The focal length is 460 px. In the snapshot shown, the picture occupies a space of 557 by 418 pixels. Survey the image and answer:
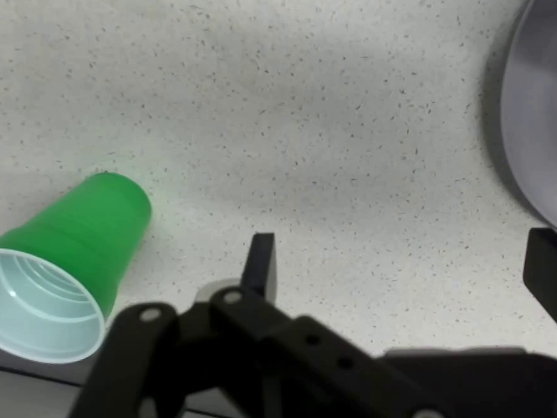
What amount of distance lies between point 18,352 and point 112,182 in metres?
0.128

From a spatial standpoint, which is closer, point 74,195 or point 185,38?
point 185,38

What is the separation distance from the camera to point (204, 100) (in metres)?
0.325

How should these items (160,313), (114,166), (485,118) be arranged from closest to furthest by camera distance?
(160,313) → (485,118) → (114,166)

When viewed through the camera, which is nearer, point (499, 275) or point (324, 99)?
point (324, 99)

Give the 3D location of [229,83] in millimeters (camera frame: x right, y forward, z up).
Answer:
(-33, 315, 85)

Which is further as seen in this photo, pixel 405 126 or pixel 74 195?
pixel 74 195

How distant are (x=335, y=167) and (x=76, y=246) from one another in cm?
17.7

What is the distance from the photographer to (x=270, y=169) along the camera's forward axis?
0.346 metres

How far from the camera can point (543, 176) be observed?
0.307 m

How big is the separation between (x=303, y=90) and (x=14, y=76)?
0.203m

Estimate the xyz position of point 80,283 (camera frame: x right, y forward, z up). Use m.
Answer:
(-0.110, 0.270, -0.041)

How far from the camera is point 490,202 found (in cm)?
33.3

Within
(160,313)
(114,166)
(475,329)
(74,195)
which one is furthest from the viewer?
(475,329)

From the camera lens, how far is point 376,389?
7.6 cm

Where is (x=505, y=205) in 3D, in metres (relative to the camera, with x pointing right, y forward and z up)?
(0.167, 0.332, 0.003)

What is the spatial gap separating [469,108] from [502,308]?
18.7cm

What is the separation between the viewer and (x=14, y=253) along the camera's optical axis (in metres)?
0.264

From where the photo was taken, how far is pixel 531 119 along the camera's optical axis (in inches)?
11.33

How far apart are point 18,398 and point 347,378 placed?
1.772 feet

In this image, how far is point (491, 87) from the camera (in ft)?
0.944

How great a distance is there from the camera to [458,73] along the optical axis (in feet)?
0.941

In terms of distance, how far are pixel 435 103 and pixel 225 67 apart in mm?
141
